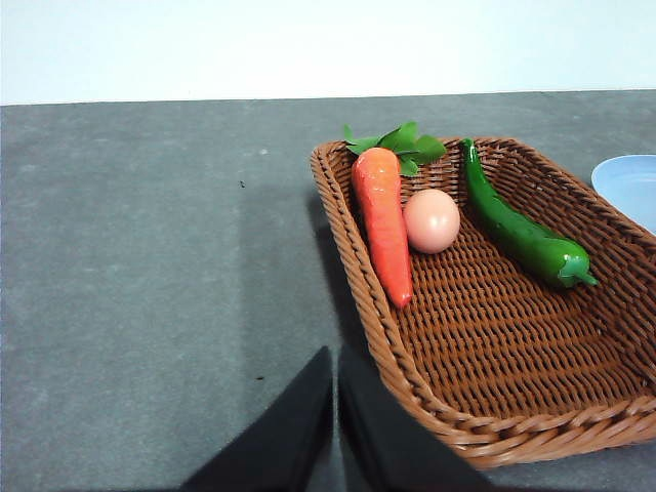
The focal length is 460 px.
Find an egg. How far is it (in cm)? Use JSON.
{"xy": [432, 214], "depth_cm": 33.8}
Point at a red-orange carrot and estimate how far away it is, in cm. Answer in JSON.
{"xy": [376, 179], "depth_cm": 35.2}
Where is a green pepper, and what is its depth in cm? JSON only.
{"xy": [551, 256], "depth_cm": 30.9}
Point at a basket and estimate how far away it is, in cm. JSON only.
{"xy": [520, 371], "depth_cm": 26.5}
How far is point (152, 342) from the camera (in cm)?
29.0
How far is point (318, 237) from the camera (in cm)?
39.6
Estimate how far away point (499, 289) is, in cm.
32.4
